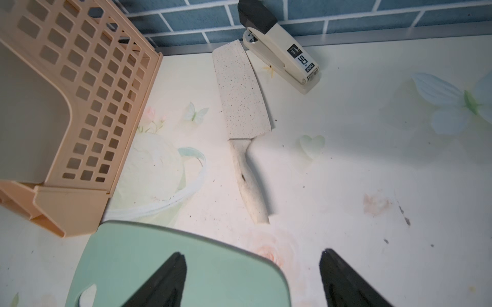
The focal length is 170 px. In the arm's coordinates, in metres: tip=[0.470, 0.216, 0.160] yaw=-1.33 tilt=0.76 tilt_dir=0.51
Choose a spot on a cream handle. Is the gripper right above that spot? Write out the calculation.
Cream handle: pixel (250, 191)
Where the gripper would land: (272, 226)
Offset right in the picture ≈ -0.026 m
Offset up in the picture ≈ 0.042 m
Picture right, in the arm's axes = (cos(yaw), sin(yaw)) = (cos(-1.33), sin(-1.33)) = (0.238, -0.971)
Picture up, in the arm's axes = (-sin(yaw), cos(yaw)) = (0.971, 0.238)
Move = offset right × picture right + offset up × picture up = -0.026 × (0.238, -0.971) + 0.042 × (0.971, 0.238) = (0.035, 0.035) m
Target = tip + move = (0.470, 0.216) + (0.035, 0.035) = (0.505, 0.251) m
Length of the move = √(0.035² + 0.035²) = 0.049 m
Lined up (within 0.02 m)? 0.049 ≥ 0.02, so no
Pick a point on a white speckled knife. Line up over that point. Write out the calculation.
White speckled knife: pixel (243, 103)
Where the gripper would land: (272, 226)
Offset right in the picture ≈ -0.040 m
Offset up in the picture ≈ 0.176 m
Picture right, in the arm's axes = (cos(yaw), sin(yaw)) = (cos(-1.33), sin(-1.33)) = (0.238, -0.971)
Picture up, in the arm's axes = (-sin(yaw), cos(yaw)) = (0.971, 0.238)
Move = offset right × picture right + offset up × picture up = -0.040 × (0.238, -0.971) + 0.176 × (0.971, 0.238) = (0.161, 0.081) m
Target = tip + move = (0.470, 0.216) + (0.161, 0.081) = (0.631, 0.297) m
Length of the move = √(0.161² + 0.081²) = 0.180 m
Lined up before moving (within 0.02 m)? 0.180 ≥ 0.02, so no
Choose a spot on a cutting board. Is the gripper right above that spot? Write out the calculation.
Cutting board: pixel (231, 277)
Where the gripper would land: (272, 226)
Offset right in the picture ≈ -0.056 m
Offset up in the picture ≈ -0.062 m
Picture right, in the arm's axes = (cos(yaw), sin(yaw)) = (cos(-1.33), sin(-1.33)) = (0.238, -0.971)
Picture up, in the arm's axes = (-sin(yaw), cos(yaw)) = (0.971, 0.238)
Move = offset right × picture right + offset up × picture up = -0.056 × (0.238, -0.971) + (-0.062) × (0.971, 0.238) = (-0.074, 0.040) m
Target = tip + move = (0.470, 0.216) + (-0.074, 0.040) = (0.396, 0.256) m
Length of the move = √((-0.074)² + 0.040²) = 0.084 m
Lined up (within 0.02 m)? 0.084 ≥ 0.02, so no
